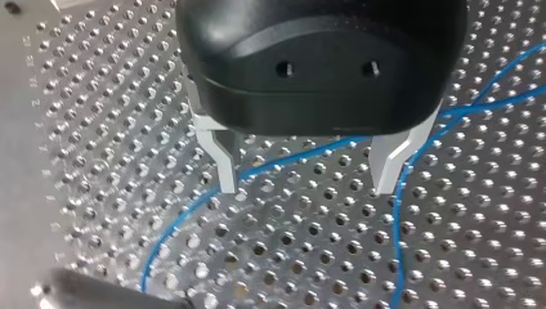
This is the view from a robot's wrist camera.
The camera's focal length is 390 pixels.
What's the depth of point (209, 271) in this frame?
25.4 cm
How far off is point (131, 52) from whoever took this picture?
31.7 cm
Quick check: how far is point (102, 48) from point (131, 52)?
2.4 cm
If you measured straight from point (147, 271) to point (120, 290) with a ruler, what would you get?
12.3 cm
